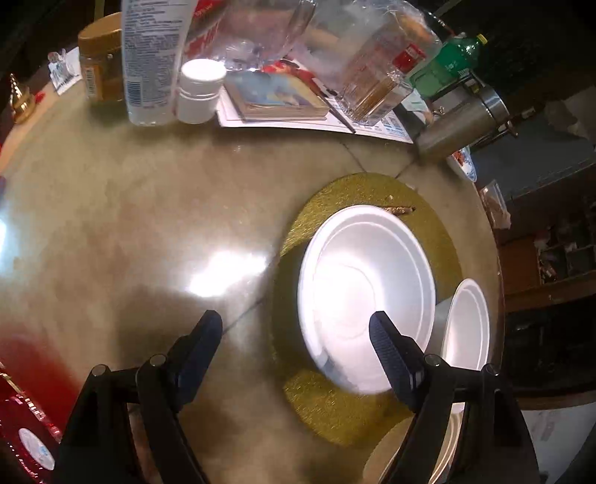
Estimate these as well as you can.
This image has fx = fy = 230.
Is the table near (130, 223) at a shallower depth than the spot at (337, 195)?
yep

depth of the round gold mat near (328, 410)
Answer in a sentence.
Its depth is about 16.2 cm.

Depth to the spot at (144, 211), please. Tell me briefly.
Looks like 15.4 cm.

Tell me how much more distant the spot at (358, 281) is than the spot at (342, 377). Tell me briefly.
5.9 cm more distance.

Is the spot at (333, 58) set back farther from the camera than the spot at (466, 214)?
nope

How far into the scene is the spot at (141, 309), counting from the camera? Tell me briefly.
Around 13.9 cm.

